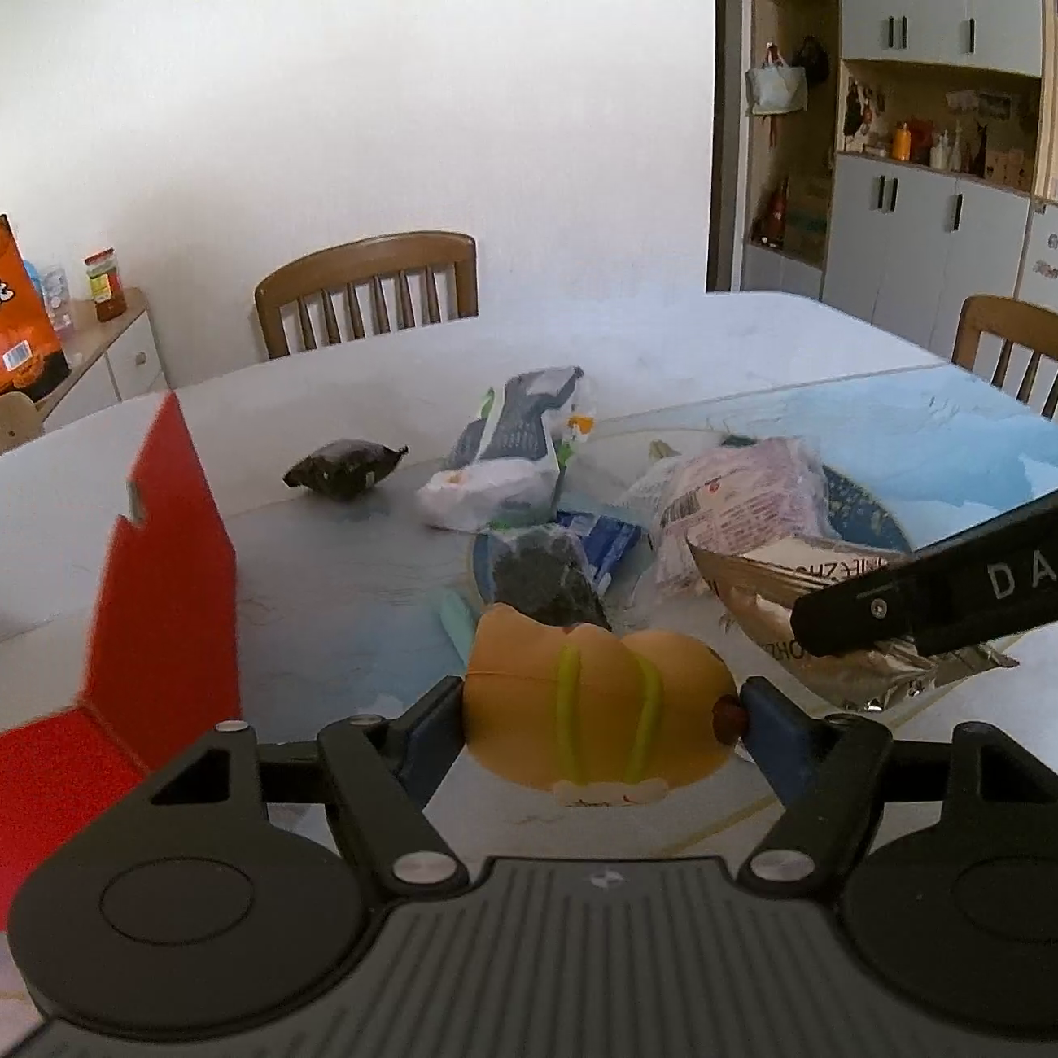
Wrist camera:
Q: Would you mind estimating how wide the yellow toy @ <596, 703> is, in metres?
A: roughly 0.042 metres
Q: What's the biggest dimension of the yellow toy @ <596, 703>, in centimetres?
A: Roughly 5.9 centimetres.
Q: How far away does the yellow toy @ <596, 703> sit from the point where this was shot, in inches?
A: I'd say 5.2 inches.
